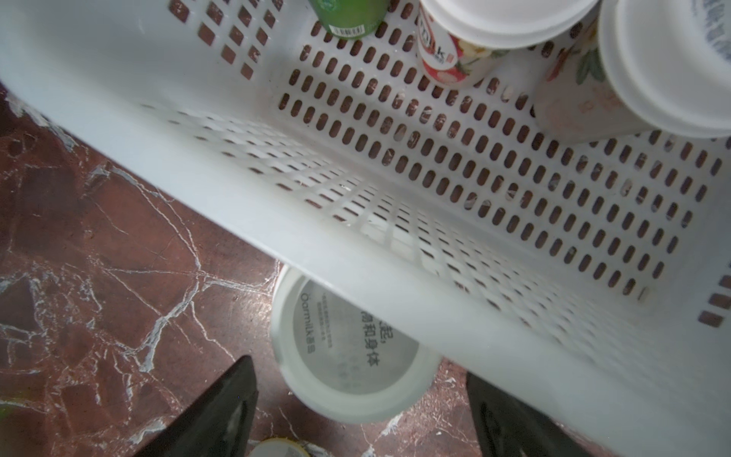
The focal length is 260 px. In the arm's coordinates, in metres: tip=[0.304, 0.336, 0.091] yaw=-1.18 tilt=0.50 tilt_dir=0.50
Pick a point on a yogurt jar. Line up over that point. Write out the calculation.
Yogurt jar: pixel (340, 344)
Spot straight below the gripper: (362, 357)
Gap right in the image: about -0.010 m
Gap up in the image: about 0.005 m
Image right, in the arm's axes = (cos(yaw), sin(yaw)) = (cos(-1.18), sin(-1.18)) = (0.381, -0.925)
Image up, in the arm's axes = (-sin(yaw), cos(yaw)) = (0.925, 0.381)
Move = gap right * image right + gap up * image up = -0.010 * (0.381, -0.925) + 0.005 * (0.925, 0.381) = (0.001, 0.011) m
New position = tip + move = (0.304, 0.336) + (0.001, 0.011) = (0.305, 0.347) m
Length of the move = sqrt(0.001^2 + 0.011^2) = 0.011 m
Lined up before the move (within 0.02 m)? 0.011 < 0.02, so yes
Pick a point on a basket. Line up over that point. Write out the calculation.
Basket: pixel (356, 253)
Spot straight below the gripper: (362, 357)
Gap right in the image: about 0.000 m
Gap up in the image: about 0.043 m
Image right, in the arm's axes = (cos(yaw), sin(yaw)) = (cos(-1.18), sin(-1.18)) = (0.381, -0.925)
Image up, in the arm's axes = (-sin(yaw), cos(yaw)) = (0.925, 0.381)
Move = gap right * image right + gap up * image up = 0.000 * (0.381, -0.925) + 0.043 * (0.925, 0.381) = (0.040, 0.016) m
New position = tip + move = (0.304, 0.336) + (0.040, 0.016) = (0.344, 0.352) m
Length of the move = sqrt(0.040^2 + 0.016^2) = 0.043 m
Lined up before the move (within 0.02 m)? 0.043 >= 0.02, so no
